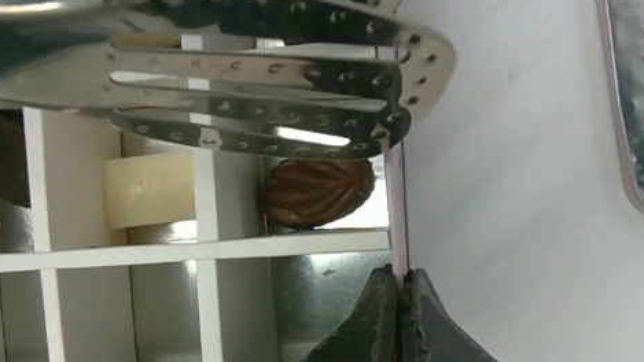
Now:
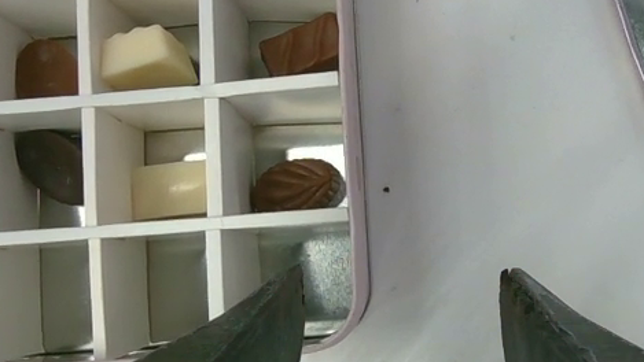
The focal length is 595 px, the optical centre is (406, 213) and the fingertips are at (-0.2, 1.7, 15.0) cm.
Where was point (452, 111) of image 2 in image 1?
[447, 141]
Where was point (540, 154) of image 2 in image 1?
[522, 195]
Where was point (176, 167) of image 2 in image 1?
[157, 170]
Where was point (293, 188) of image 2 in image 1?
[311, 190]
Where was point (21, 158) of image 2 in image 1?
out of view
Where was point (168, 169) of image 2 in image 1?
[150, 166]
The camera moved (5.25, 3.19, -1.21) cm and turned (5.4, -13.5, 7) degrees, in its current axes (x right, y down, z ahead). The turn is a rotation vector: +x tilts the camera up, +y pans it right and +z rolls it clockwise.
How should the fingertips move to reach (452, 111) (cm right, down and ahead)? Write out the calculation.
Same point in image 1: (447, 141)
Lens distortion: small
Without the rotation = (447, 141) rotated by (-5.4, 13.5, -7) degrees = (586, 182)
Shift in x = 586 - 452 = 134 px
Pixels from centre = 586 - 406 = 180 px
Depth = (focal length · move right - pixels from centre · move ahead) / shift = (595 · 5.25 - 180 · (-1.21)) / 134 = (3123.75 - (-217.8)) / 134 = 3341.55 / 134 = 24.9 cm
Right of the camera = (x - centre x) · depth / focal length = (452 - 406) · 24.9 / 595 = 1.9 cm
Down from the camera = (y - centre y) · depth / focal length = (111 - 213) · 24.9 / 595 = -4.3 cm
From the fingertips = (right, down, depth) - fingertips = (1.9, -4.3, 24.9) - (-0.2, 1.7, 15.0) = (2.1, -6.0, 9.9) cm
Would the fingertips close on that exact spot? no
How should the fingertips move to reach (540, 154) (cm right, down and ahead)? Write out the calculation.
Same point in image 1: (522, 195)
Lens distortion: small
Without the rotation = (522, 195) rotated by (-5.4, 13.5, -7) degrees = (678, 228)
Shift in x = 678 - 540 = 138 px
Pixels from centre = 678 - 406 = 272 px
Depth = (focal length · move right - pixels from centre · move ahead) / shift = (595 · 5.25 - 272 · (-1.21)) / 138 = (3123.75 - (-329.12)) / 138 = 3452.87 / 138 = 25.0 cm
Right of the camera = (x - centre x) · depth / focal length = (540 - 406) · 25.0 / 595 = 5.6 cm
Down from the camera = (y - centre y) · depth / focal length = (154 - 213) · 25.0 / 595 = -2.5 cm
From the fingertips = (right, down, depth) - fingertips = (5.6, -2.5, 25.0) - (-0.2, 1.7, 15.0) = (5.8, -4.2, 10.0) cm
Would the fingertips close on that exact spot? no
